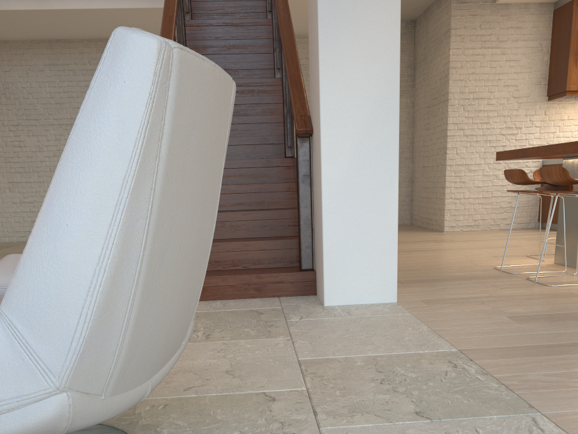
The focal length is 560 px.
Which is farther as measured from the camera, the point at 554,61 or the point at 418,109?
the point at 418,109

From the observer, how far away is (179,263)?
1235mm

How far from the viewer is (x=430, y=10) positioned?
8417 millimetres

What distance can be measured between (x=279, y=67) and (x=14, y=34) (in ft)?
15.9

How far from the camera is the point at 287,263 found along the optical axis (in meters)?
3.89

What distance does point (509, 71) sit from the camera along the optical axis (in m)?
7.71

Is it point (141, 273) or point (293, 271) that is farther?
point (293, 271)

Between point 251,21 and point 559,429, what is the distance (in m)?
5.76

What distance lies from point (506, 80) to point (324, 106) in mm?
5300

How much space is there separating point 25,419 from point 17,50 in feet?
29.2

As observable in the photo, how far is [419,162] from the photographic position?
8.86 metres

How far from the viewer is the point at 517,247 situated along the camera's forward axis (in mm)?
5854

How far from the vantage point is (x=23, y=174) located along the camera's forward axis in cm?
880

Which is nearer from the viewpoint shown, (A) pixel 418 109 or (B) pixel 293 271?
(B) pixel 293 271

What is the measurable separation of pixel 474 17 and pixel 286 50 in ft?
14.0

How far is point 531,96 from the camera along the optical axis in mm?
7756

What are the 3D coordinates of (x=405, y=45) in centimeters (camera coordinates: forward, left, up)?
(915, -177, 254)

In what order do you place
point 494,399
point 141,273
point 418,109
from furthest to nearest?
point 418,109 > point 494,399 > point 141,273

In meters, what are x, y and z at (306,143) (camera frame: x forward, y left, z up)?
(3.66, -0.11, 0.45)

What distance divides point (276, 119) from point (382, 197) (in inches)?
79.2

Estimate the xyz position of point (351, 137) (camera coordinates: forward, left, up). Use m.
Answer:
(3.28, -0.35, 0.43)

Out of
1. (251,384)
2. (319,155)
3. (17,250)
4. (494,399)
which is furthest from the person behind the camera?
(17,250)

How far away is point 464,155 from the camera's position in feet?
25.3
